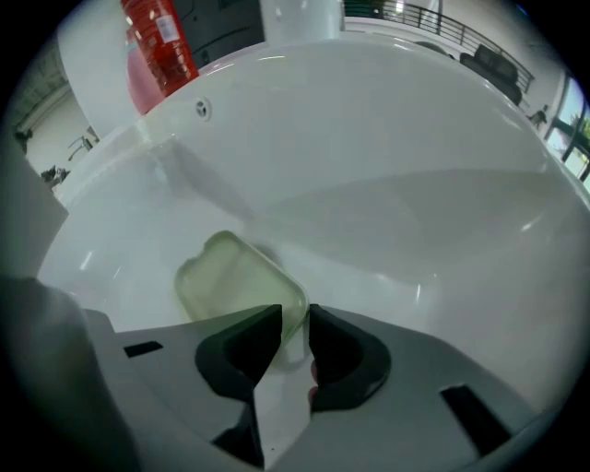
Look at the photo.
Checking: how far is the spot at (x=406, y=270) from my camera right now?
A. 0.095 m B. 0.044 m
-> A
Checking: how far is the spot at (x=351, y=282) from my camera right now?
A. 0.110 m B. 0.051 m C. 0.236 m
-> A
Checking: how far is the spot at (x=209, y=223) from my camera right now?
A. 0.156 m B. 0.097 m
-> A
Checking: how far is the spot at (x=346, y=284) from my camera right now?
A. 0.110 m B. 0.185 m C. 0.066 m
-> A
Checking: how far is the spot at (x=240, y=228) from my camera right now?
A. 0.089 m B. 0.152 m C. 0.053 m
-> B
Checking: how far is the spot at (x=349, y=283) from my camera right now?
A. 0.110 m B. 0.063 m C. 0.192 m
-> A
